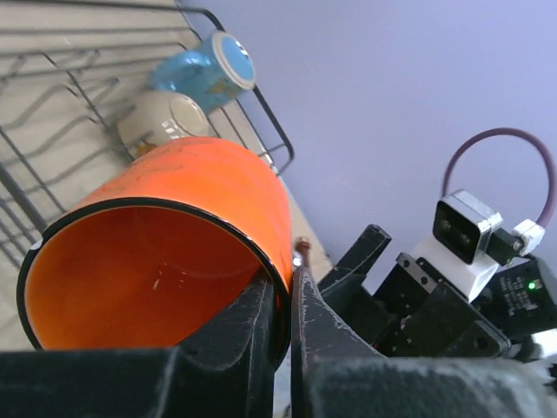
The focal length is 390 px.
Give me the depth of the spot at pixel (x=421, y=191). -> 75.4 centimeters.
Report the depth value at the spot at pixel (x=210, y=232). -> 18.0 centimeters.
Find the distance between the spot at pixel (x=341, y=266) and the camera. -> 31.4 centimeters.
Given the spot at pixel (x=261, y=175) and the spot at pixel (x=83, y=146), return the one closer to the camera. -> The spot at pixel (x=261, y=175).
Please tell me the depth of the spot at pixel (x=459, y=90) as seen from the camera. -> 66.0 centimeters.
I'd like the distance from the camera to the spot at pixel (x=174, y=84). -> 51.6 centimeters.
